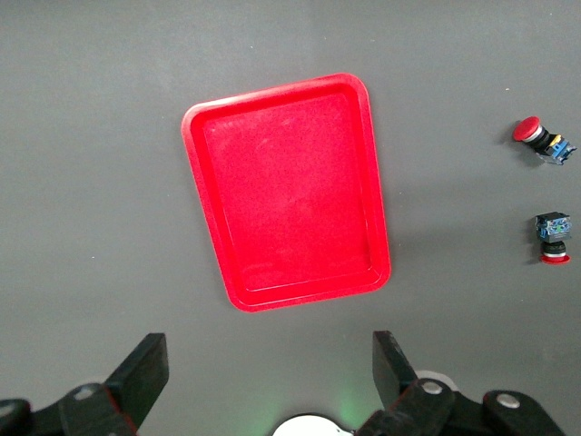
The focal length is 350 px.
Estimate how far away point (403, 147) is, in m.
0.528
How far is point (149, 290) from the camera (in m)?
0.596
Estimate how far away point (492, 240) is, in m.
0.572
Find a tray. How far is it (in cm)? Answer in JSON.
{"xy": [283, 159], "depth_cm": 53.2}
